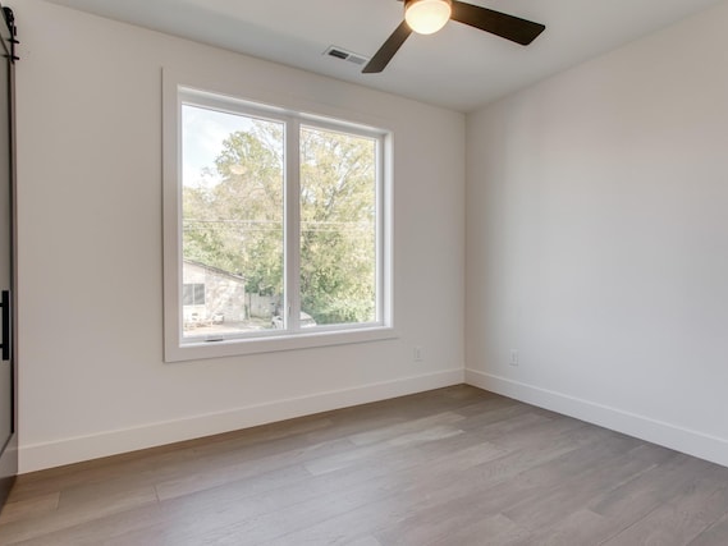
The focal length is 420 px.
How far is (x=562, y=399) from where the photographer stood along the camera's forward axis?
3.42 metres

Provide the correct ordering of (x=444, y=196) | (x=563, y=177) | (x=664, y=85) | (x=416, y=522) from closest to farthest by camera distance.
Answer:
1. (x=416, y=522)
2. (x=664, y=85)
3. (x=563, y=177)
4. (x=444, y=196)

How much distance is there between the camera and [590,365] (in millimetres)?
3256

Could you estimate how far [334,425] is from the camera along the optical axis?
3123 mm

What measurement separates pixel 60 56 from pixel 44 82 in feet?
0.61

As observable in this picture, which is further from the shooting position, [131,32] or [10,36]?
[131,32]

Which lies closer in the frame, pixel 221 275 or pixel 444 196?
pixel 221 275

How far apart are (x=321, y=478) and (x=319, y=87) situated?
112 inches

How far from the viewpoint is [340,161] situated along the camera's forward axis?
3659 mm

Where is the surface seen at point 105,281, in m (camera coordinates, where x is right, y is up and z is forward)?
(-1.62, -0.06, 2.58)

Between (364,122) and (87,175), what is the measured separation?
2122 millimetres

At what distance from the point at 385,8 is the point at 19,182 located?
7.71ft

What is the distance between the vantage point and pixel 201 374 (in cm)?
290

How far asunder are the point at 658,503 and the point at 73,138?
3.80m

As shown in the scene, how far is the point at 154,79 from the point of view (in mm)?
2707

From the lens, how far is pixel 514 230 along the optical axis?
12.6 ft

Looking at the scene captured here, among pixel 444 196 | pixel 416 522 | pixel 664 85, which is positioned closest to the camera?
pixel 416 522

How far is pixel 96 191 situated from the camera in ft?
8.35

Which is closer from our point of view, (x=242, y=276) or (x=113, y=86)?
(x=113, y=86)

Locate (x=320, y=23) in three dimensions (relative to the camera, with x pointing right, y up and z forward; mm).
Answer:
(-278, 1582, 2639)

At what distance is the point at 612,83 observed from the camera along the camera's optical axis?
308 cm

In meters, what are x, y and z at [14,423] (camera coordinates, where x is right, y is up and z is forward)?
(-1.95, -0.84, 2.29)

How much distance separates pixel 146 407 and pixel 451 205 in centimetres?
315
